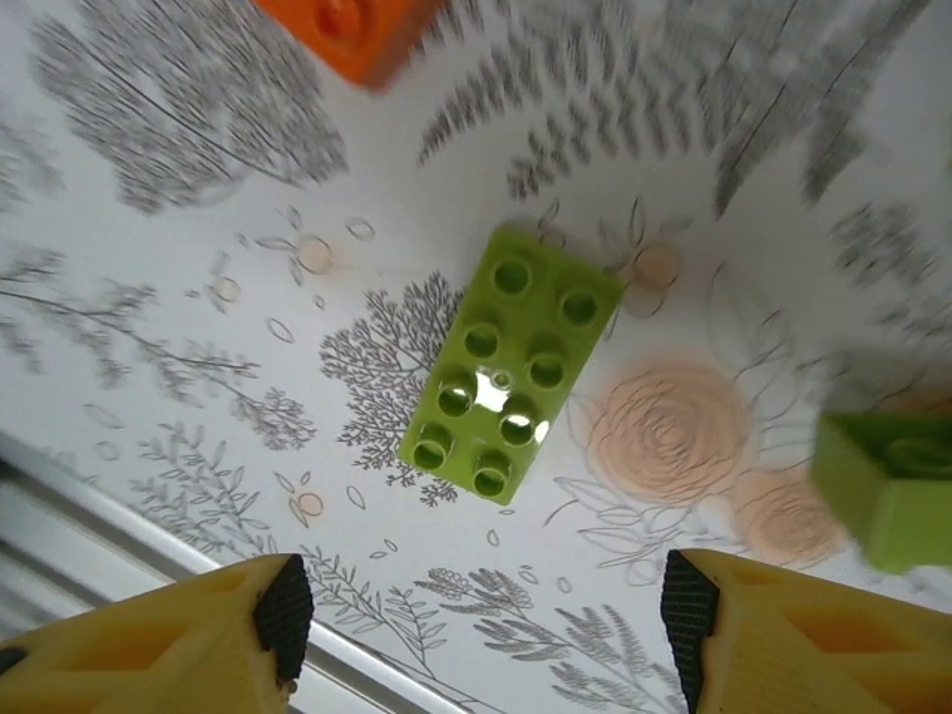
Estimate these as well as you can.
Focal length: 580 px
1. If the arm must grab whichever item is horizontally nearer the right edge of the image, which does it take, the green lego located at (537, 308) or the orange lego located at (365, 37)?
the green lego
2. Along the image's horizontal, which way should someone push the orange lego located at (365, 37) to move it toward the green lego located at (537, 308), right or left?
right
